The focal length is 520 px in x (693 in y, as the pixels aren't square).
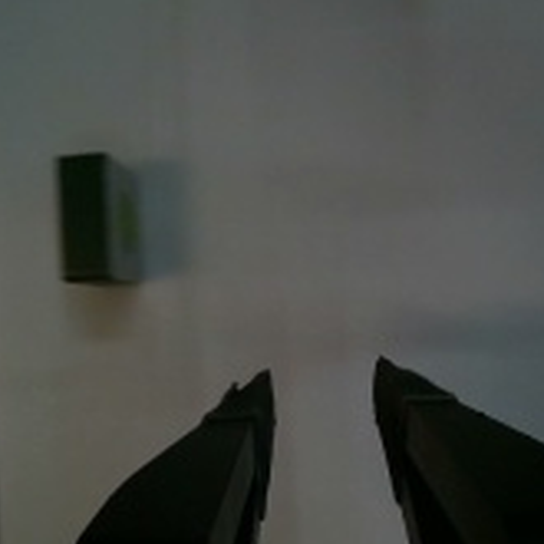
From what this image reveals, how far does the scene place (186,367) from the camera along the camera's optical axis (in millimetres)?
239

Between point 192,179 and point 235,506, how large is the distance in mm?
162

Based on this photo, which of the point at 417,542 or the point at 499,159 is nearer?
the point at 417,542

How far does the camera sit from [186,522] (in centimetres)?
7.7

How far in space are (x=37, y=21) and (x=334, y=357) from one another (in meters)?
0.18

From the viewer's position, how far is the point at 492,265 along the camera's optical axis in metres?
0.22

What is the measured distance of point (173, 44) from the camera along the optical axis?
0.24 m

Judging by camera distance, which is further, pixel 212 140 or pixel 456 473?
pixel 212 140

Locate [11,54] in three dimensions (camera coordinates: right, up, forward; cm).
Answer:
(-12.1, 7.5, 25.3)

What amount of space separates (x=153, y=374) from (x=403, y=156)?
135mm

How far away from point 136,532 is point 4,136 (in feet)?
0.72

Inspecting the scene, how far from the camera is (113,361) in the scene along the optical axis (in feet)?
0.80

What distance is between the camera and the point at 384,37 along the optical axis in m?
0.23

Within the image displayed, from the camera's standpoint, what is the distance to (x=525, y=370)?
8.67 inches

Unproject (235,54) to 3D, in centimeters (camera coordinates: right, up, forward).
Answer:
(-1.6, 7.1, 23.5)

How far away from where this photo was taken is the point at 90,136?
0.24m

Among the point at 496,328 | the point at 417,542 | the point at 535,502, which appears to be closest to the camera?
the point at 535,502

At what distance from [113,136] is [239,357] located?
0.09 metres

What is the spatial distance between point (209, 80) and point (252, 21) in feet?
0.09

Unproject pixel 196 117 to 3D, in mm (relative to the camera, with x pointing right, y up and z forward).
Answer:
(-33, 51, 236)

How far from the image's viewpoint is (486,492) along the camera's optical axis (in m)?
0.08

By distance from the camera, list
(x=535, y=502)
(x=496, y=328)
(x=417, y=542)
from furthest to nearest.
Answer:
(x=496, y=328) → (x=417, y=542) → (x=535, y=502)

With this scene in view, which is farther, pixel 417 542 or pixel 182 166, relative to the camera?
pixel 182 166
